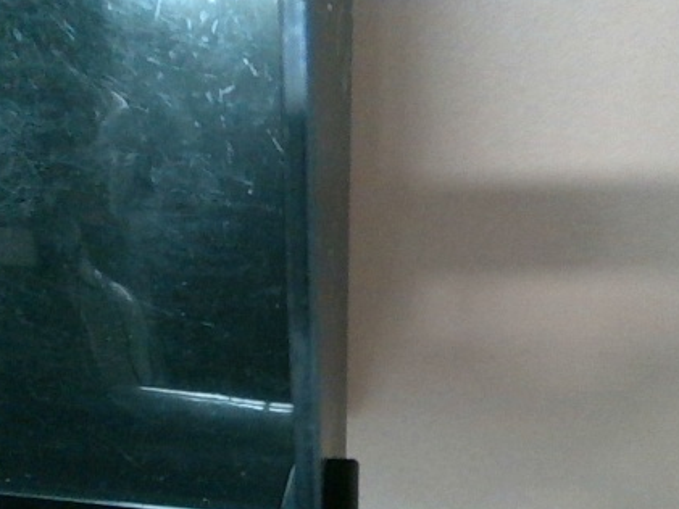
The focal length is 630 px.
Q: Taking depth into account, what's the distance between the spot at pixel [657, 103] and the spot at pixel [94, 273]?
A: 19.3 cm.
Q: The spot at pixel [544, 268] is how far from the camera?
A: 20.7 cm.
Q: How far is the spot at pixel [286, 401] from where the picture was taken?
A: 21.8 cm.
Q: Estimate, in the real 3D scene, the distance from the spot at pixel [573, 131] to the spot at pixel [336, 237].
A: 10.3 cm.
Q: Next: the spot at pixel [394, 492] or the spot at pixel [336, 237], which is closer to the camera?
A: The spot at pixel [336, 237].
Q: For the log: distance between the spot at pixel [286, 401] and the spot at pixel [394, 492]?
A: 5.9 cm.
Q: From this vantage point, how far off is the spot at pixel [573, 131]?
A: 19.6 cm.
